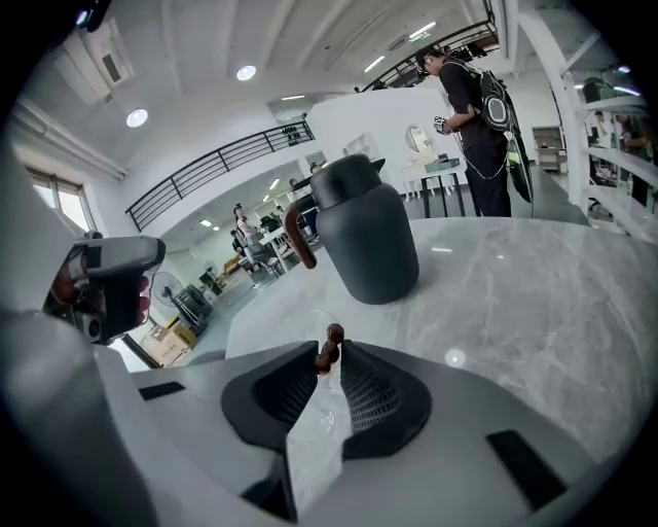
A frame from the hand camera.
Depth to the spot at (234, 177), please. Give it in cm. 344.6 centimeters
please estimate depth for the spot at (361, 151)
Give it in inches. 133.6 inches
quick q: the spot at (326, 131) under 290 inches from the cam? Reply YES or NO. YES
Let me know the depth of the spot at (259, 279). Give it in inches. 134.2 inches
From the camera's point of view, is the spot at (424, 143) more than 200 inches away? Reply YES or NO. NO
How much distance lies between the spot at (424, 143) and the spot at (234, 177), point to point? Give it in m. 4.536 meters
